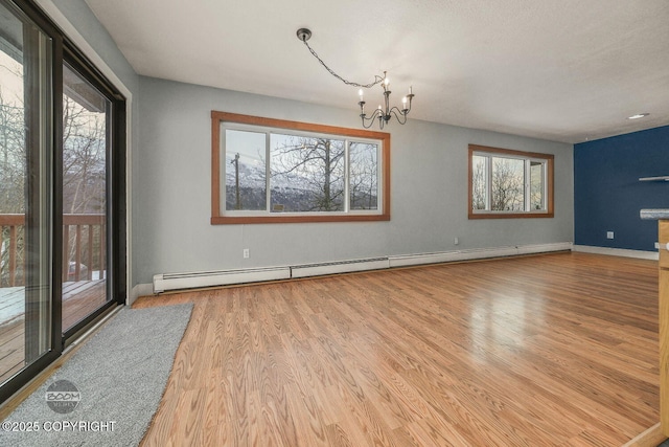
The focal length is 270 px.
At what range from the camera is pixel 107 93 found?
2.49 meters

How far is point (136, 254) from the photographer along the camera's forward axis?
302cm

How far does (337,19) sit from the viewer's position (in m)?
2.17

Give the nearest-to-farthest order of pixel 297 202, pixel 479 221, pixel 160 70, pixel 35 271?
pixel 35 271 < pixel 160 70 < pixel 297 202 < pixel 479 221

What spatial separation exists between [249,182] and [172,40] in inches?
65.0

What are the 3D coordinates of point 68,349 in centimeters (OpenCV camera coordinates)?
(-181, 85, 182)

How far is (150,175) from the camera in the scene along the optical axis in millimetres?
3100

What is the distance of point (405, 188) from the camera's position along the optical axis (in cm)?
452

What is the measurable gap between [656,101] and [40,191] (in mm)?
6766

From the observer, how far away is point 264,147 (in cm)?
369

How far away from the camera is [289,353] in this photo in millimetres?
1782

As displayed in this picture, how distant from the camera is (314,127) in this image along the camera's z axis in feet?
12.7

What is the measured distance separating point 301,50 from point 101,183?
2.27 metres

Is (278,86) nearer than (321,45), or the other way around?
(321,45)

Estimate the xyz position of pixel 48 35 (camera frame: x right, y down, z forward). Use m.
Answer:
(-1.72, -1.14, 1.62)

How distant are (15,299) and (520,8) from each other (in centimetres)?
378

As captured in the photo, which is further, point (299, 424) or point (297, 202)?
point (297, 202)

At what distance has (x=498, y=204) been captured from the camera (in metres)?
5.47

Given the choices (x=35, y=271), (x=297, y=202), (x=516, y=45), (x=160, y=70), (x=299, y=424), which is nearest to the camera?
(x=299, y=424)

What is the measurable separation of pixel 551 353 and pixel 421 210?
3067mm

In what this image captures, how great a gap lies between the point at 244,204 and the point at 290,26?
2110 mm

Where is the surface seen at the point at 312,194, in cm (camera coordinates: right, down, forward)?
(-34, -44, 400)

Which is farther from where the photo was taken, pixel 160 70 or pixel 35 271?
pixel 160 70
